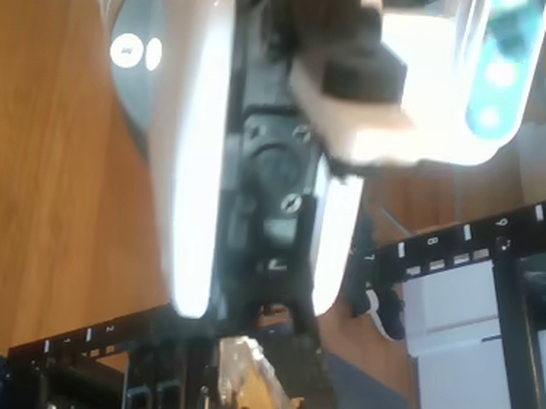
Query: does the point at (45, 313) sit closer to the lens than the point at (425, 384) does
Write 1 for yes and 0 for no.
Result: 1
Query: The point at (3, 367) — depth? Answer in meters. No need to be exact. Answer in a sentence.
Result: The distance from the camera to the point at (3, 367) comes out to 0.7 meters.
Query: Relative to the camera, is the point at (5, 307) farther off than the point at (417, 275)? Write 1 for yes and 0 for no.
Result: 1
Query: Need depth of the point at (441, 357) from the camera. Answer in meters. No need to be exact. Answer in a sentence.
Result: Seen from the camera, the point at (441, 357) lies at a depth of 4.0 meters.
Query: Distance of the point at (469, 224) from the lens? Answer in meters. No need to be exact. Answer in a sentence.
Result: The range from the camera to the point at (469, 224) is 0.5 meters.
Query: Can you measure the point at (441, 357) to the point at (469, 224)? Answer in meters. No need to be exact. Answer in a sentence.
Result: The distance from the point at (441, 357) to the point at (469, 224) is 3.5 meters.
